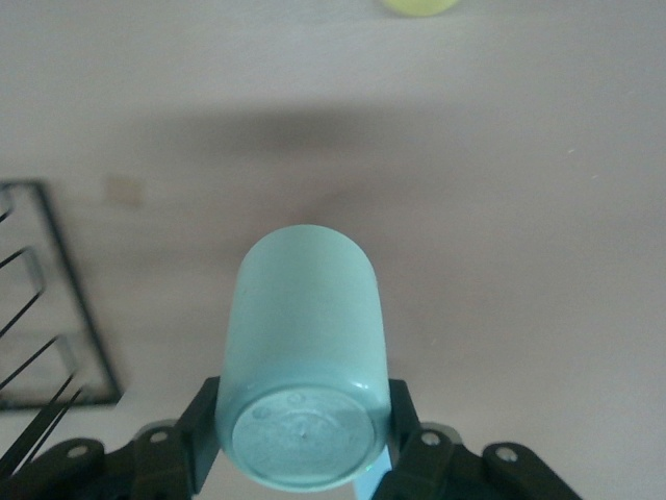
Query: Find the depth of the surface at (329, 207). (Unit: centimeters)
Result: 32.7 centimeters
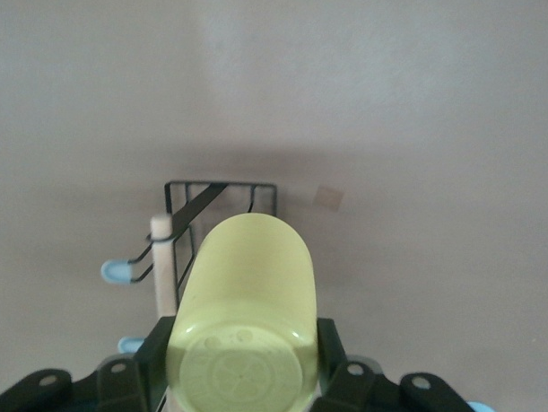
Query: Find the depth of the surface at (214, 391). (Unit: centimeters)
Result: 12.0 centimeters
